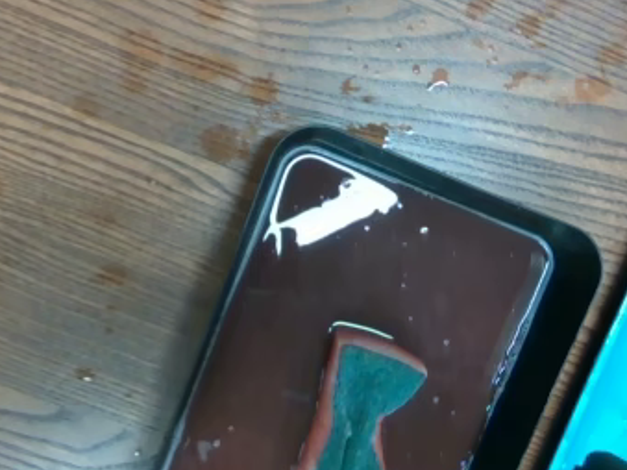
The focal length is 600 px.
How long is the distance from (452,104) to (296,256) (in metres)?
0.123

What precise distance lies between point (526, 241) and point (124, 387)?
24.6cm

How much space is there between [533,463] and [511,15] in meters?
0.267

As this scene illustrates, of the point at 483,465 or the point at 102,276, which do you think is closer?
the point at 102,276

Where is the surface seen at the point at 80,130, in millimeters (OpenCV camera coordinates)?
(-127, -57, 325)

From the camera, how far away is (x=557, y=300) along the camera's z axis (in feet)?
1.142

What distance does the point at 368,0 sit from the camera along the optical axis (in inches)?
13.39

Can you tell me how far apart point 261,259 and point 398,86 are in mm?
124

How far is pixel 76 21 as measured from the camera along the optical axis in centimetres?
32.1

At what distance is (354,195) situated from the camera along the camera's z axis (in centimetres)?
34.1

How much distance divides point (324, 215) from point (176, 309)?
3.91 inches

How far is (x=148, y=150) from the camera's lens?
0.330 m

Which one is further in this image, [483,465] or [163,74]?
[483,465]

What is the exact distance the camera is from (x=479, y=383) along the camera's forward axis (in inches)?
14.12

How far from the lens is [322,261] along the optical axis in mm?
342

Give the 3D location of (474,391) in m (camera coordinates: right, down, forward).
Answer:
(0.095, 0.093, 0.358)

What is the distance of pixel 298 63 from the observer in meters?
0.337

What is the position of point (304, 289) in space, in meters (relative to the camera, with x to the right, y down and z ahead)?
(-0.006, 0.031, 0.342)

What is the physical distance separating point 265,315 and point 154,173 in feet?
0.331

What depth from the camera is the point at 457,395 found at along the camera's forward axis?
1.172 ft
